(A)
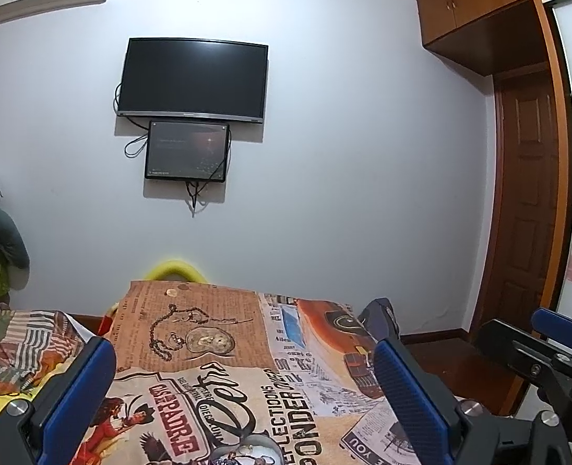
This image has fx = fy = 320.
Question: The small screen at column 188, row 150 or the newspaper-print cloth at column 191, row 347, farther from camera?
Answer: The small screen

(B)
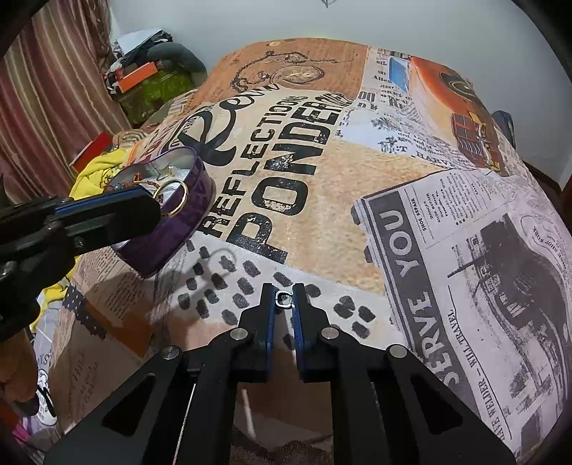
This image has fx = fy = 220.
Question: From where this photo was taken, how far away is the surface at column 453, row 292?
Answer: 0.1 m

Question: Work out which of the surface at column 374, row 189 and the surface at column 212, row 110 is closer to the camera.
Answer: The surface at column 374, row 189

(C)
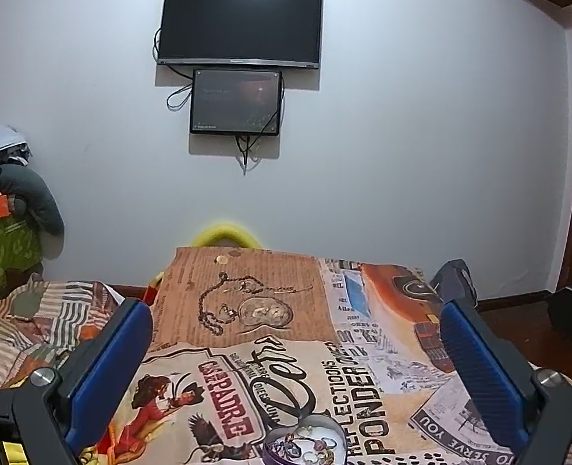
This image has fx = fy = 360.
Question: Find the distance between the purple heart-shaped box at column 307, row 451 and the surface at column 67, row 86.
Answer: 1.8 m

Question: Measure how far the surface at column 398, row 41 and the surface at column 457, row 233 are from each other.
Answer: 1.1 m

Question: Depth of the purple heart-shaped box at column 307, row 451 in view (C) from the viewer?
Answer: 0.4 m

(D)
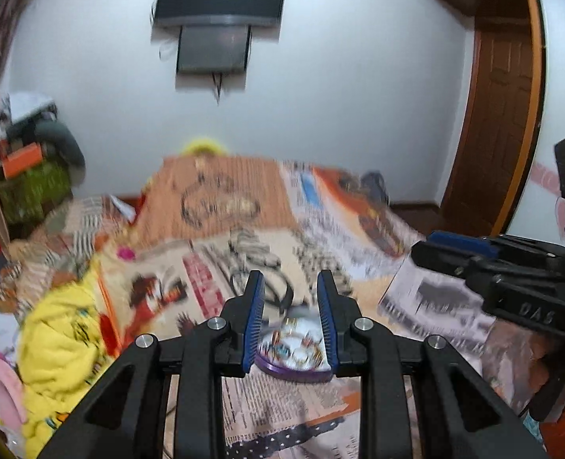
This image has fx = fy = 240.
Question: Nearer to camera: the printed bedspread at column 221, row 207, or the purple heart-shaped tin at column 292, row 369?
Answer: The purple heart-shaped tin

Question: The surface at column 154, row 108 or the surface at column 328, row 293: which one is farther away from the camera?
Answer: The surface at column 154, row 108

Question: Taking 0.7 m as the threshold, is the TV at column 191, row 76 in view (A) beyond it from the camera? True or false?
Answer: True

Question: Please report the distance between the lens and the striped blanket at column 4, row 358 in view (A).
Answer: 0.6 m

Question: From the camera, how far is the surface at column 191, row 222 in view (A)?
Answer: 1.6 m

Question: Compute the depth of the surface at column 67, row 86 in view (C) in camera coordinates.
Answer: 1.4 m

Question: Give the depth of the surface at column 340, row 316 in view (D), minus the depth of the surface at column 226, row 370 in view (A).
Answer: -0.5 m

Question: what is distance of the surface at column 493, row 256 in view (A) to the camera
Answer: 2.0 m

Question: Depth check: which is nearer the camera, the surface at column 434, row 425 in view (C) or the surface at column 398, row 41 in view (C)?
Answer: The surface at column 434, row 425 in view (C)

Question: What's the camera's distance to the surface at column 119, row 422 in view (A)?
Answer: 0.4 m

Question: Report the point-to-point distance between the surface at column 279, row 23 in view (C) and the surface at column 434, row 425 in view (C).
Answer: 1.6 m

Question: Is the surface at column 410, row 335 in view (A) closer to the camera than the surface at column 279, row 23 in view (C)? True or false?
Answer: False

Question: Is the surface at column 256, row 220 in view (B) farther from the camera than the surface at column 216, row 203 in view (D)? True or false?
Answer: False

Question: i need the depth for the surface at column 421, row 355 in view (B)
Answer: 0.1 m

